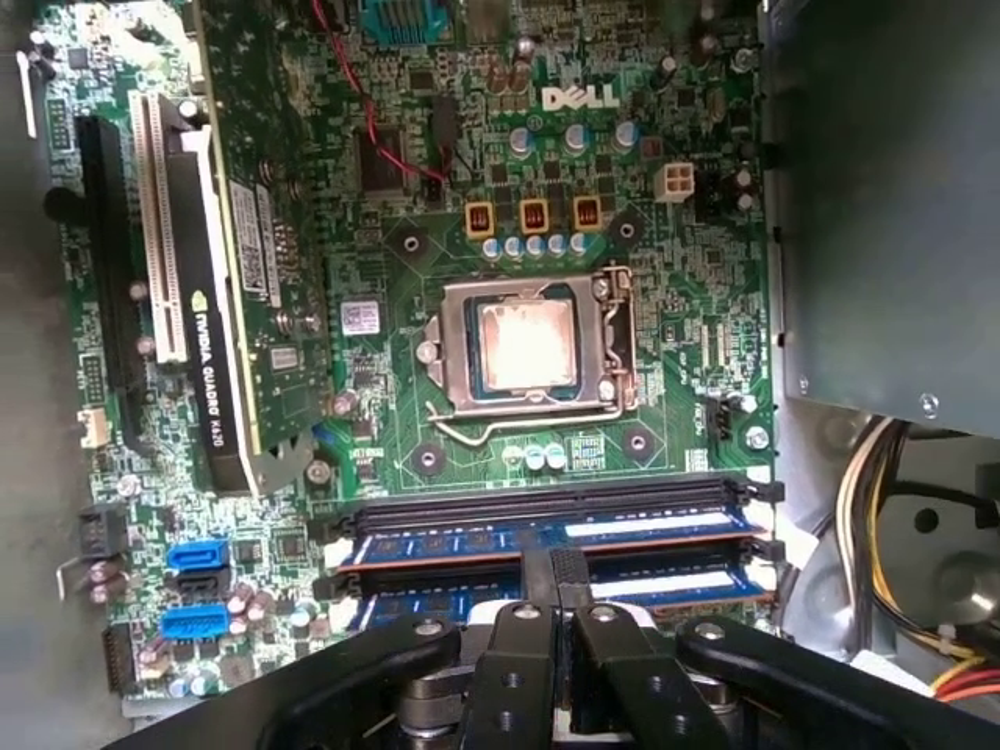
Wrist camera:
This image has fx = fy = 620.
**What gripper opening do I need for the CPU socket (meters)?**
0.051m

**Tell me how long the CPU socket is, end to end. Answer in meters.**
0.073m

